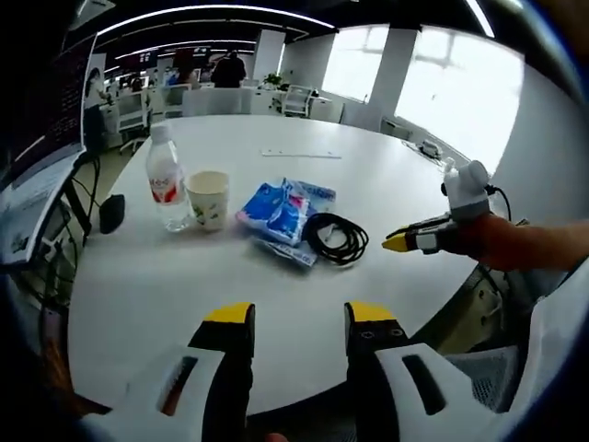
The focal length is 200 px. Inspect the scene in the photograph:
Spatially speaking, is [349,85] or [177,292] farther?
[349,85]

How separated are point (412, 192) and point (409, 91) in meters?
2.64

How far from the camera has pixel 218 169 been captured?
44.8 centimetres

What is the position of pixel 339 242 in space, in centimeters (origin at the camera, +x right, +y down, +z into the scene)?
(6.8, 4.1, 33.5)

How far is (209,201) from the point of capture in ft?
0.83

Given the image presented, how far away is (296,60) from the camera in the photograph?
14.416 ft

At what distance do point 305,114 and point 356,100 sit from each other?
3.370ft

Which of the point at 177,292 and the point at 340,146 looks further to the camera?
the point at 340,146

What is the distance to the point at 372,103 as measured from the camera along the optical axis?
107.97 inches

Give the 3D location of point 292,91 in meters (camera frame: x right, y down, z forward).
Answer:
(-0.143, -2.207, 2.845)

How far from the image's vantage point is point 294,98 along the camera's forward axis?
2.94 meters

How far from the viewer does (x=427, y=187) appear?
0.69m

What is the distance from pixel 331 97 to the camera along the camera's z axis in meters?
3.61

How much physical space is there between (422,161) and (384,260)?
109.6 cm

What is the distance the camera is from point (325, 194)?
0.41m

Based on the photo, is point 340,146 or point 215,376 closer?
point 215,376

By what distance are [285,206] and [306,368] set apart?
0.25 m

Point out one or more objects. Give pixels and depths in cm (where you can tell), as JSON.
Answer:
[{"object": "clear water bottle", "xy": [167, 180]}, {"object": "monitor", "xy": [46, 138]}, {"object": "paper cup", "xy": [207, 198], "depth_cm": 24.8}, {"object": "thin white strip", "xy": [299, 154], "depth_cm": 61.2}, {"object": "round white table", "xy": [167, 285], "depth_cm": 20.5}, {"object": "coiled black cable", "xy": [336, 238]}]
